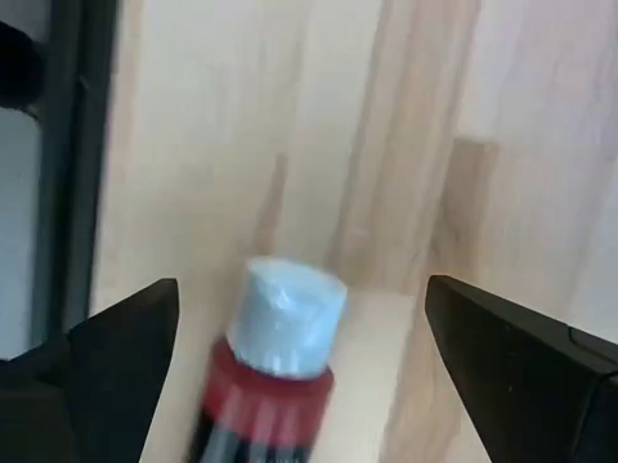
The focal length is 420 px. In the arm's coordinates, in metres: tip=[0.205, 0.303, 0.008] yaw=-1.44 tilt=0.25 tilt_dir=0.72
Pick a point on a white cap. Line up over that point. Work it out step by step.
White cap: pixel (282, 332)
Spot straight below the gripper: (313, 299)
Error right in the image ≈ -0.007 m
Error up in the image ≈ -0.005 m
Image right, in the arm's axes = (cos(yaw), sin(yaw)) = (cos(-1.44), sin(-1.44)) = (0.130, -0.991)
Image up, in the arm's axes = (-sin(yaw), cos(yaw)) = (0.991, 0.130)
Move = error right × image right + error up × image up = -0.007 × (0.130, -0.991) + (-0.005) × (0.991, 0.130) = (-0.006, 0.006) m
Target = tip + move = (0.205, 0.303) + (-0.006, 0.006) = (0.199, 0.309) m
Distance to move = √((-0.006)² + 0.006²) = 0.008 m
Lined up to begin with (within 0.02 m)? 0.008 < 0.02, so yes
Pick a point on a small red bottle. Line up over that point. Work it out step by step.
Small red bottle: pixel (268, 390)
Spot straight below the gripper: (313, 299)
Error right in the image ≈ -0.010 m
Error up in the image ≈ -0.019 m
Image right, in the arm's axes = (cos(yaw), sin(yaw)) = (cos(-1.44), sin(-1.44)) = (0.130, -0.991)
Image up, in the arm's axes = (-sin(yaw), cos(yaw)) = (0.991, 0.130)
Move = error right × image right + error up × image up = -0.010 × (0.130, -0.991) + (-0.019) × (0.991, 0.130) = (-0.020, 0.007) m
Target = tip + move = (0.205, 0.303) + (-0.020, 0.007) = (0.185, 0.310) m
Distance to move = √((-0.020)² + 0.007²) = 0.021 m
Lined up to begin with (within 0.02 m)? 0.021 ≥ 0.02, so no
